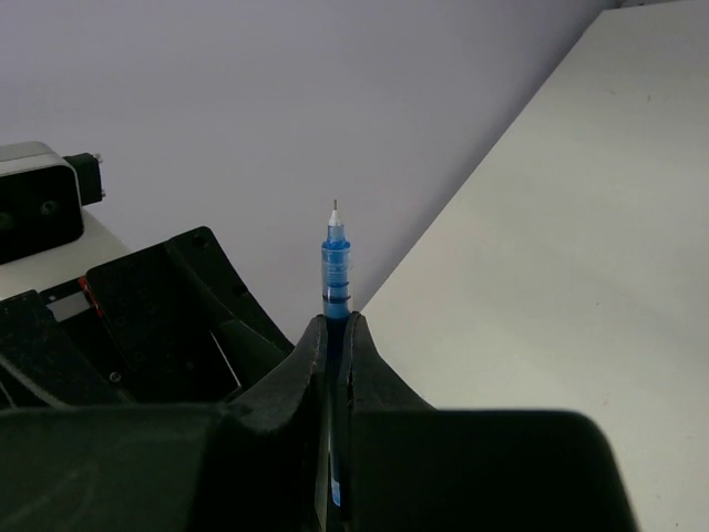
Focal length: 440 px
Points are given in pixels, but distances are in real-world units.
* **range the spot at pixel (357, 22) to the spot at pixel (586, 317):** 43.3 centimeters
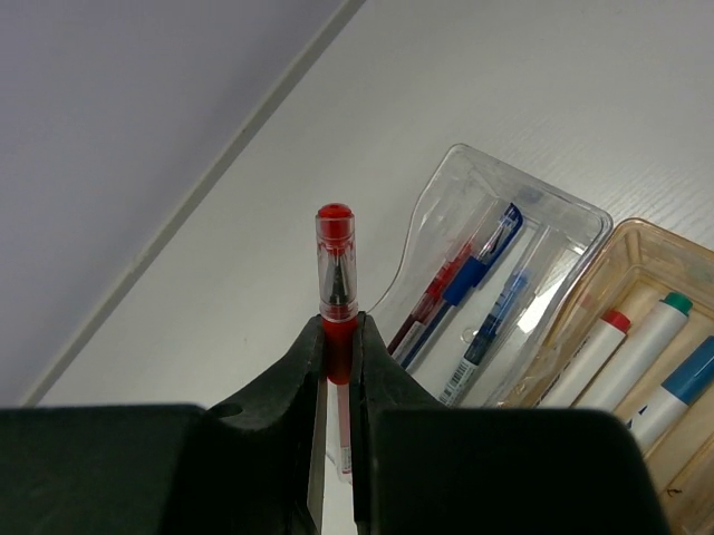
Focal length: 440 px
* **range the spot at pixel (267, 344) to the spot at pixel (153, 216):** 20.1 centimeters
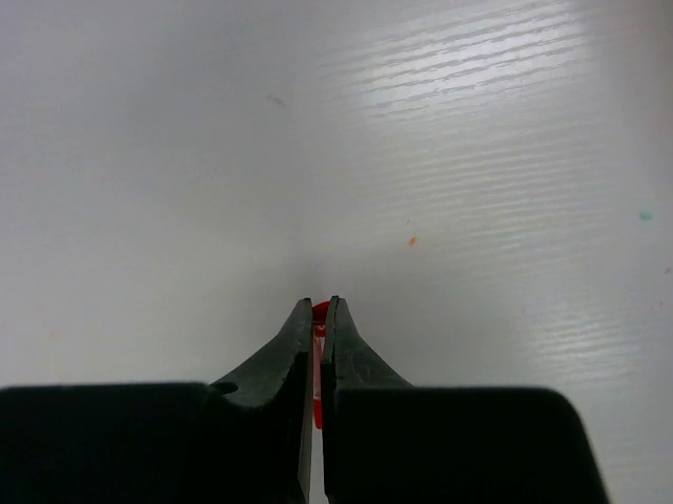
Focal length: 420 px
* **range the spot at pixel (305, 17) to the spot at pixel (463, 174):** 8.2 centimeters
